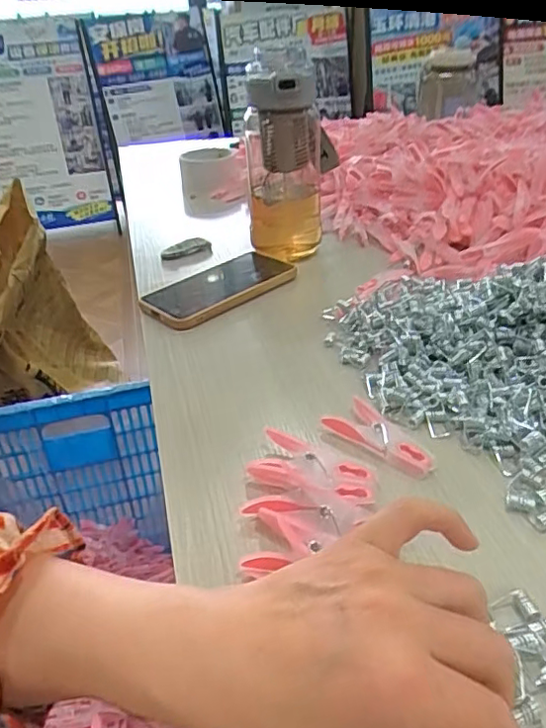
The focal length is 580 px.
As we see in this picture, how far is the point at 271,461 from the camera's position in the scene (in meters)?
0.359

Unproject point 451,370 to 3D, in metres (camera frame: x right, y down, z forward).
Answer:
(0.133, 0.005, 0.429)

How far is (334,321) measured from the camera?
51.8cm

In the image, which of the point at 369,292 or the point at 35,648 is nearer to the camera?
the point at 35,648

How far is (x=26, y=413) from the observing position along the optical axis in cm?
101.7

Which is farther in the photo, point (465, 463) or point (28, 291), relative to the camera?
point (28, 291)

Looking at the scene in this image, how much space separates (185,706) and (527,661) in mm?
153

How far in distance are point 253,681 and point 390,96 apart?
2645mm

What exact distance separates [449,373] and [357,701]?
0.280 metres

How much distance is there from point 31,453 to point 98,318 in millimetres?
1068

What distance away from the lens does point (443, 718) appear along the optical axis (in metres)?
0.186

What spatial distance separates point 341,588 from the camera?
0.704 ft

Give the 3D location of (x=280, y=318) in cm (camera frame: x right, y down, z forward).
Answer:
(0.7, -4.4, 56.1)

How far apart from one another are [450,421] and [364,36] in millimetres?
2405

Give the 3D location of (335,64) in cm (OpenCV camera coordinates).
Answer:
(28.1, -133.9, 257.6)

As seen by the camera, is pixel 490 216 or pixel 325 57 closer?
pixel 490 216

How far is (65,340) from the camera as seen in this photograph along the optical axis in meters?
1.433

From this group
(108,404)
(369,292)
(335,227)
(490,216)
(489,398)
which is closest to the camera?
(489,398)

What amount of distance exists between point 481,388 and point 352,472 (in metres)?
0.122

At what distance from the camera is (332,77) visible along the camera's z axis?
8.109 feet

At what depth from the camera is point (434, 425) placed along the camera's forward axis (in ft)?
1.303

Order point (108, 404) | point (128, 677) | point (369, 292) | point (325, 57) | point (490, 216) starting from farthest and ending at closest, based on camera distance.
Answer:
1. point (325, 57)
2. point (108, 404)
3. point (490, 216)
4. point (369, 292)
5. point (128, 677)

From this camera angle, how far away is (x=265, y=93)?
559mm
